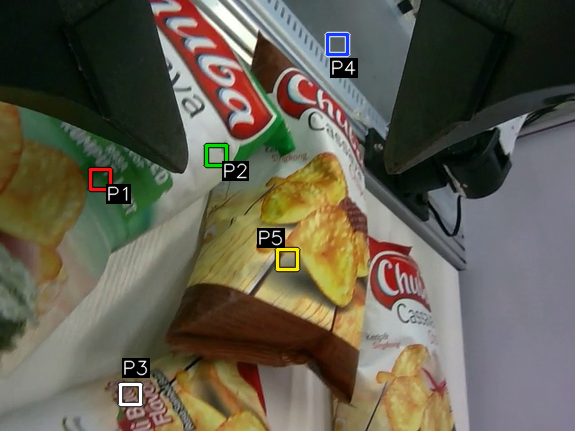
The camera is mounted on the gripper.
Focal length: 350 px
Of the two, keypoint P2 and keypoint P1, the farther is keypoint P2.
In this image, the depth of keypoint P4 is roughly 50.8cm.
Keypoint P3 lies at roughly 16.6cm from the camera.
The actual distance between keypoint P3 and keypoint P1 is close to 10.5cm.
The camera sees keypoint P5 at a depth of 21.0cm.
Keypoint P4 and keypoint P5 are 41.0cm apart.
